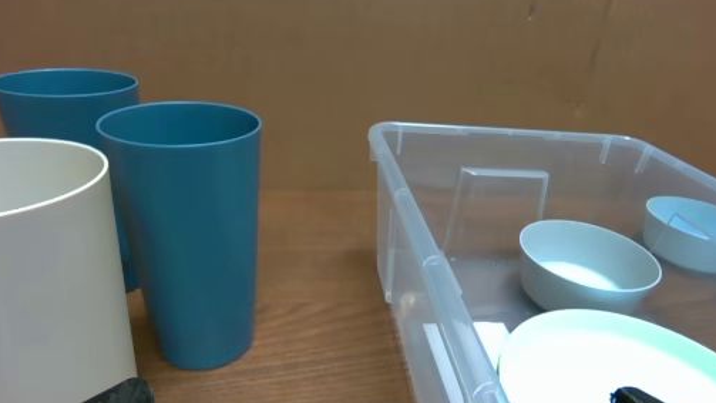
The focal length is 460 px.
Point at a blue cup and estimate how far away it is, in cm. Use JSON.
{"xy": [191, 225], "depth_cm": 26.1}
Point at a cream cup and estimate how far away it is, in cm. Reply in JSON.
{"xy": [13, 279], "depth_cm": 16.8}
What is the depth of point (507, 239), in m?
0.496
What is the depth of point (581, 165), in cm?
46.7
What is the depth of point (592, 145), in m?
0.458
